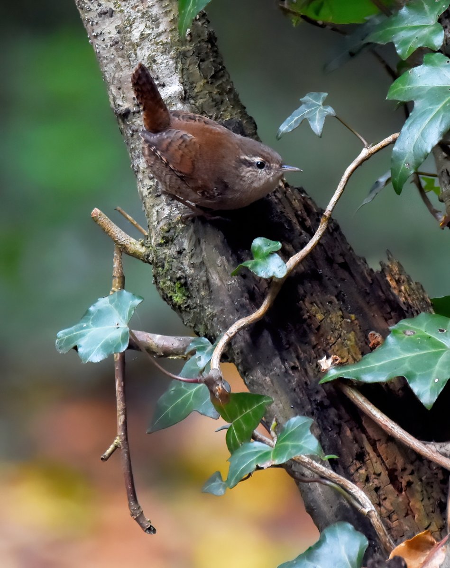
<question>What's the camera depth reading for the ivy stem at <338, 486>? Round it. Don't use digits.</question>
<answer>Fourteen inches.</answer>
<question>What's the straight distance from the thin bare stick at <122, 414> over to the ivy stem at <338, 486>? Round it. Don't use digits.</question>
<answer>Five inches.</answer>
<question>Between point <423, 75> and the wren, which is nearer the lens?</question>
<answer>Point <423, 75>.</answer>
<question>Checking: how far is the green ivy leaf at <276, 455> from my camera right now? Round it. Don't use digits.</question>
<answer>Thirteen inches.</answer>
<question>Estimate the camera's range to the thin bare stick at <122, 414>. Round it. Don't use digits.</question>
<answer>Seventeen inches.</answer>
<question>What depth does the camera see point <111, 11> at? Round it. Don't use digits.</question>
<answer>Twenty inches.</answer>
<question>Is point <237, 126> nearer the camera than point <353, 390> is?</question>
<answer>No.</answer>
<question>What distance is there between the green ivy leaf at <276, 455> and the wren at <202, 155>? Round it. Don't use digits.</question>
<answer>Seven inches.</answer>
